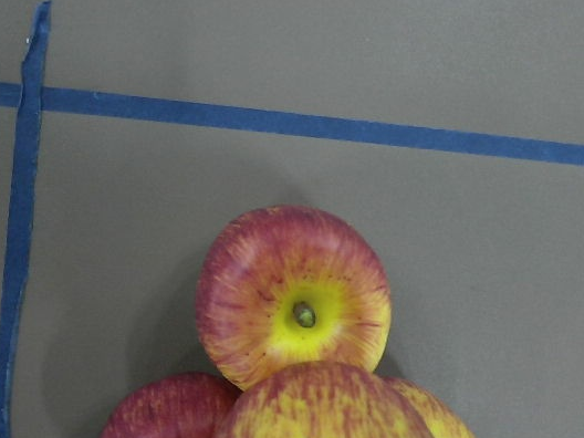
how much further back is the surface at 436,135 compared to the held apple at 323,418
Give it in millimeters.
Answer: Approx. 101 millimetres
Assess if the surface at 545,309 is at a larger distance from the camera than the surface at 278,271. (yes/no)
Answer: Yes
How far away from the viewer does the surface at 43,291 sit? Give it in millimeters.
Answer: Approx. 212 millimetres
